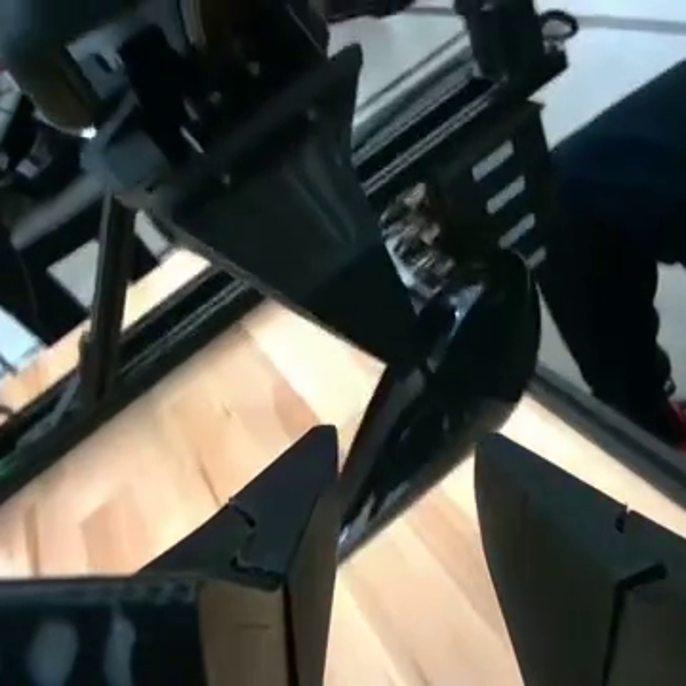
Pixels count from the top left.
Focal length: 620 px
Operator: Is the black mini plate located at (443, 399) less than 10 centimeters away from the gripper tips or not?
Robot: yes
